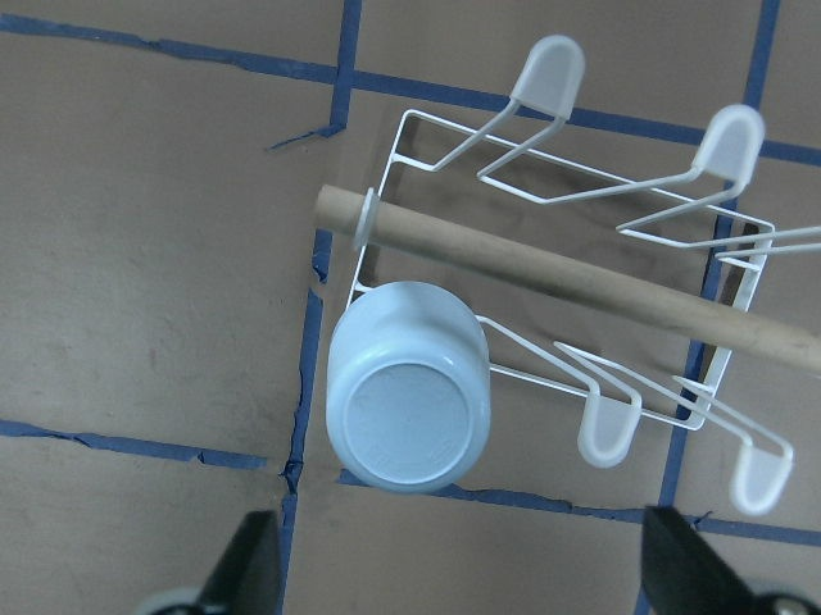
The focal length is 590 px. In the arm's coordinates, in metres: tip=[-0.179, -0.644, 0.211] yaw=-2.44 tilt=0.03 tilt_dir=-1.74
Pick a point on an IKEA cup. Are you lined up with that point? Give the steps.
IKEA cup: at (408, 404)
Spot straight below the gripper: (445, 468)
Gap right in the image ≈ -0.012 m
Gap up in the image ≈ 0.023 m
Image right, in the arm's axes = (cos(yaw), sin(yaw)) = (cos(-2.44), sin(-2.44)) = (-0.764, -0.645)
Image up, in the arm's axes = (-sin(yaw), cos(yaw)) = (0.645, -0.764)
Move = gap right × image right + gap up × image up = -0.012 × (-0.764, -0.645) + 0.023 × (0.645, -0.764) = (0.024, -0.010) m
Target = tip + move = (-0.179, -0.644) + (0.024, -0.010) = (-0.155, -0.654) m
Distance to move = √(0.024² + (-0.010)²) = 0.026 m
Lined up (within 0.02 m)? 0.026 ≥ 0.02, so no
